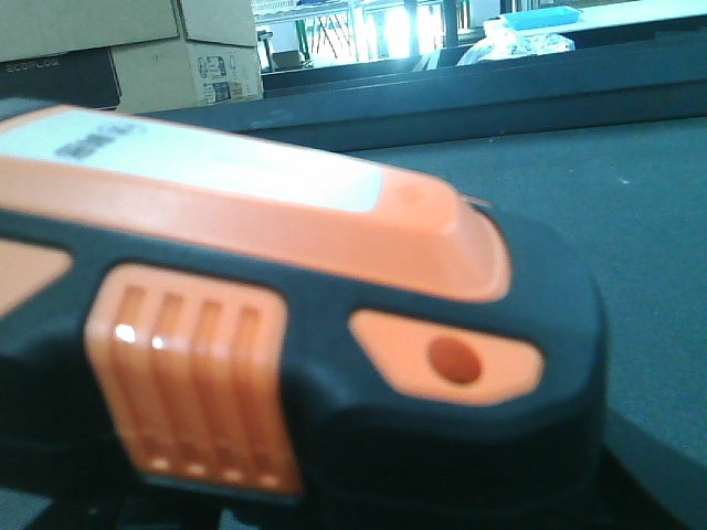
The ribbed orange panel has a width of 0.8 inches.
